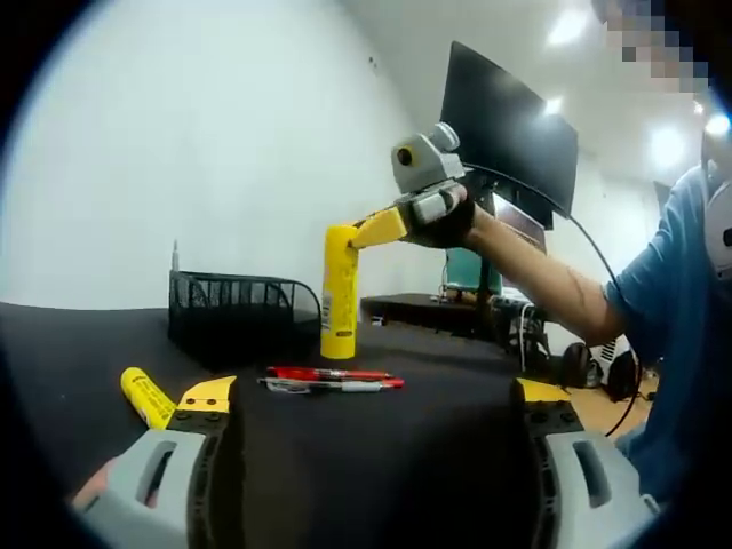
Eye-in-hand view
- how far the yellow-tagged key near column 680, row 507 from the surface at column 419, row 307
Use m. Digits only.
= Not visible
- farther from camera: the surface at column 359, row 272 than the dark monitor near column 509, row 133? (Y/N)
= Y
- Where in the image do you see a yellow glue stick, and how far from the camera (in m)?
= column 340, row 291, 0.195 m
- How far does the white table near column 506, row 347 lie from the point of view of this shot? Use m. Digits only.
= Can't see any white table
